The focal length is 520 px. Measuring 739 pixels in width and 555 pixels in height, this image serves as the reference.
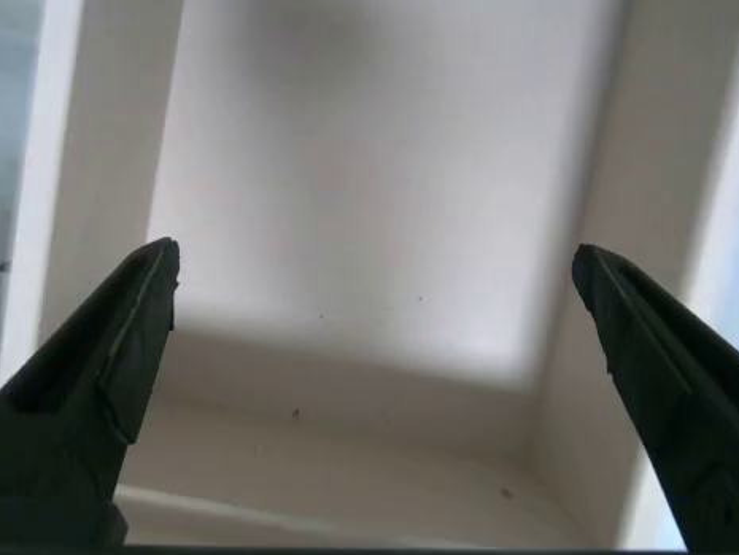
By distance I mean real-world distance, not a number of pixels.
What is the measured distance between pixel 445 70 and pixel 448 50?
14mm

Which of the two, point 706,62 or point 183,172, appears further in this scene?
point 183,172

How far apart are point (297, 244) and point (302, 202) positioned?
3.1 centimetres

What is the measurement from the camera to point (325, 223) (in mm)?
389

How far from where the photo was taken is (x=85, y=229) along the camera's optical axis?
0.925 feet

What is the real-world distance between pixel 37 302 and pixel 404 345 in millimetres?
253

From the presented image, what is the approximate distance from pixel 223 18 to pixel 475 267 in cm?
25.8

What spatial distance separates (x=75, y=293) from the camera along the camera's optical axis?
0.282 meters

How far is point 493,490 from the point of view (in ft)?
1.233

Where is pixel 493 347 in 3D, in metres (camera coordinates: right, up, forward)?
(0.096, -0.054, 0.412)

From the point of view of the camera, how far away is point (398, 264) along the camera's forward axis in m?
0.397

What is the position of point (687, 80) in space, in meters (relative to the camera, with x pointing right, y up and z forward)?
(0.172, 0.107, 0.290)

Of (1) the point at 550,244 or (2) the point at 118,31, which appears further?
(1) the point at 550,244

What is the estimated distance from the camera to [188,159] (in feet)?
1.226

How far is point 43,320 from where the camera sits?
25.4 centimetres

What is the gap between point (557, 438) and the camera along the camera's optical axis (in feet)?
1.252

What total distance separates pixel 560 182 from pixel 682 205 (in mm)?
118

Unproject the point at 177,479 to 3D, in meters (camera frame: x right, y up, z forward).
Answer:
(-0.115, -0.121, 0.307)

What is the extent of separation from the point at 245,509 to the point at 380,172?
0.241 metres

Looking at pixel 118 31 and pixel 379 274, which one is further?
pixel 379 274

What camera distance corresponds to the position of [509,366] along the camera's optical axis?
41.5cm
